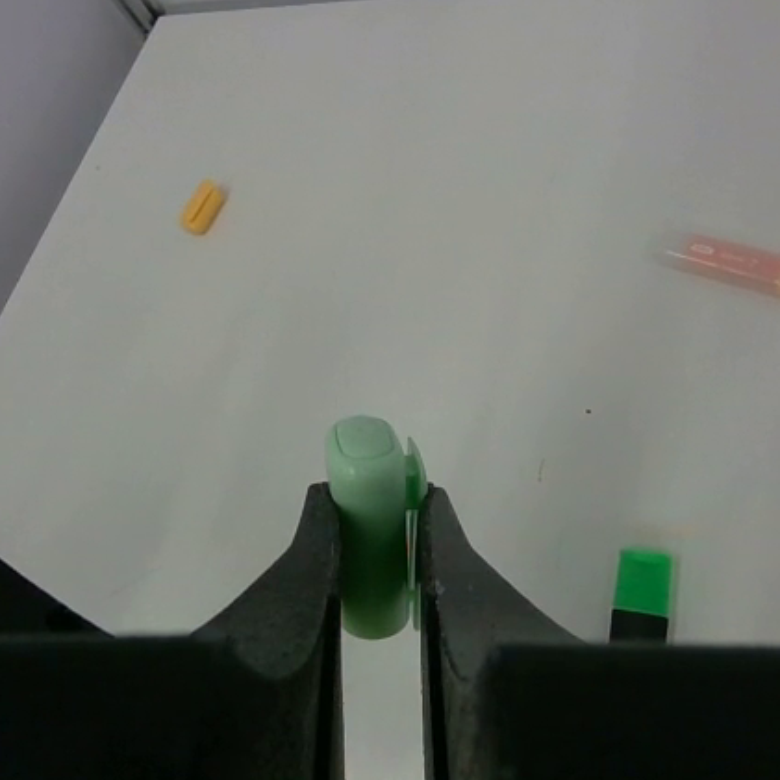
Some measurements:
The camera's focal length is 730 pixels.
For the small green plastic cap at (643,571), the width is three centimetres.
Weighing the small green plastic cap at (643,571) against the pale mint green pen cap at (375,480) for camera distance, the nearer is the pale mint green pen cap.
